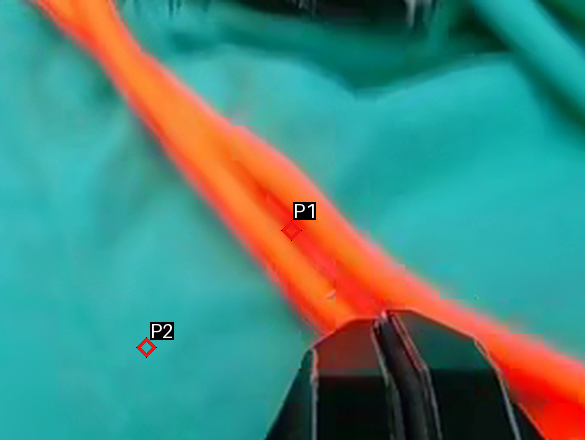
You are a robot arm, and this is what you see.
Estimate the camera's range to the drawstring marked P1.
roughly 119mm
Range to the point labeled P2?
roughly 110mm
